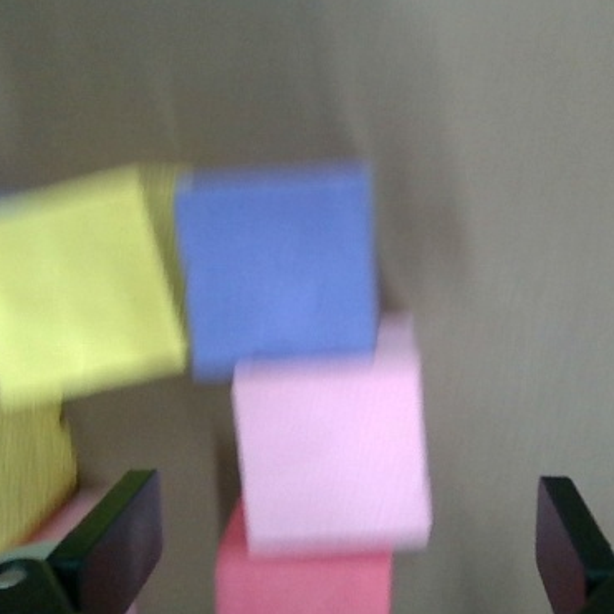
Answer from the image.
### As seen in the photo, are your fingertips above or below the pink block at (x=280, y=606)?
above

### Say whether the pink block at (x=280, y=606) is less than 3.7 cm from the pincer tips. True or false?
false

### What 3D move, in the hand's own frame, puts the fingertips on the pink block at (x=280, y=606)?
left 2.6 cm / down 5.2 cm / forward 3.9 cm

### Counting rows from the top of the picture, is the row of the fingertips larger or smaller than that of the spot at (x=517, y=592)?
smaller

